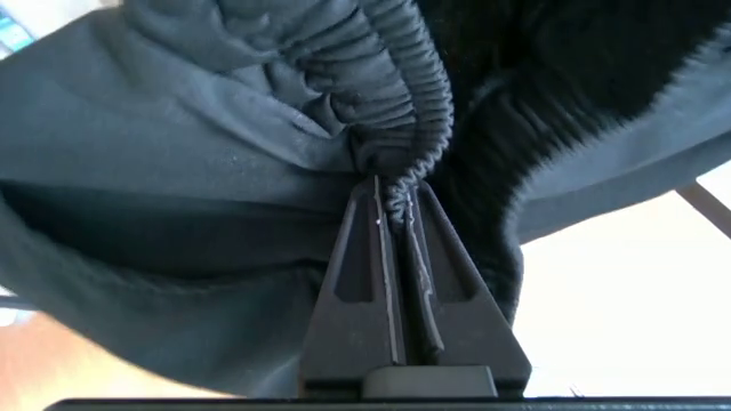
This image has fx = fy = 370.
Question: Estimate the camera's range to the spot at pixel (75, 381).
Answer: about 1063 millimetres

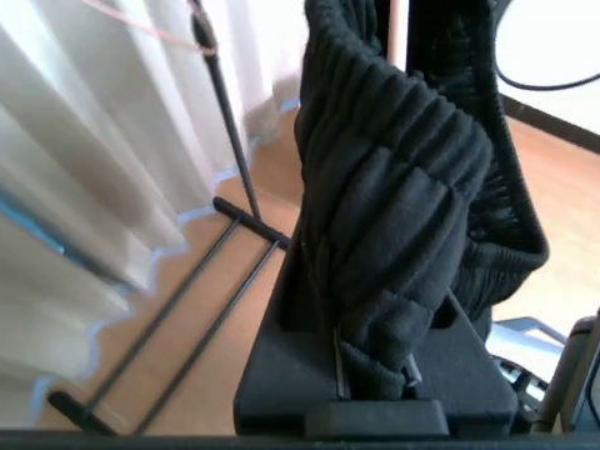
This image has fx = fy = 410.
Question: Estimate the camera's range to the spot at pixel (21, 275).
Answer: about 947 millimetres

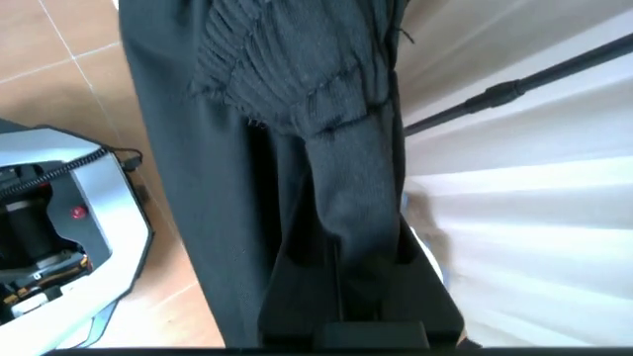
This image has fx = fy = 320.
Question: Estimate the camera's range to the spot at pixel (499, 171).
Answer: about 845 millimetres

